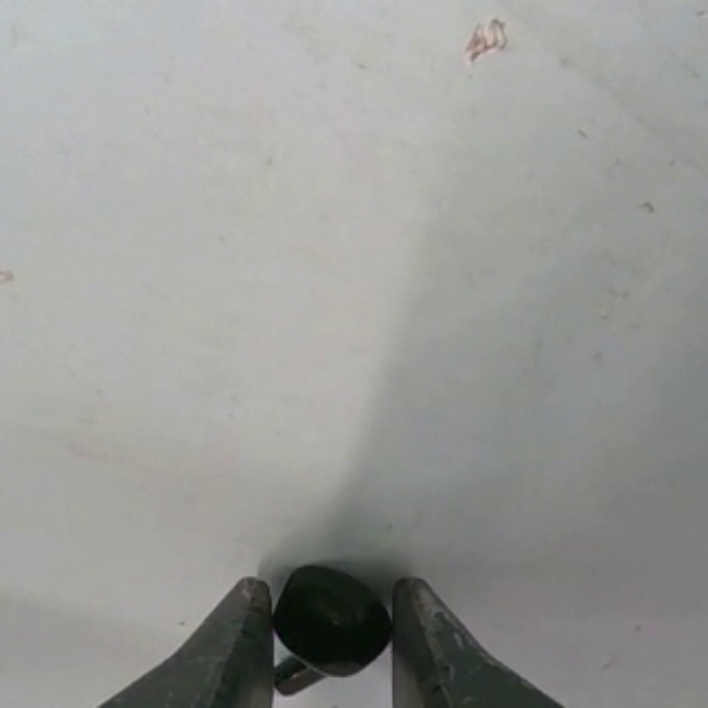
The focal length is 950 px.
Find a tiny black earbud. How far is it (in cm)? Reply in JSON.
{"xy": [329, 621], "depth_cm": 14.2}
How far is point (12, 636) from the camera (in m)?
0.17
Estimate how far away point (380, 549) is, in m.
0.14
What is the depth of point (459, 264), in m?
0.11
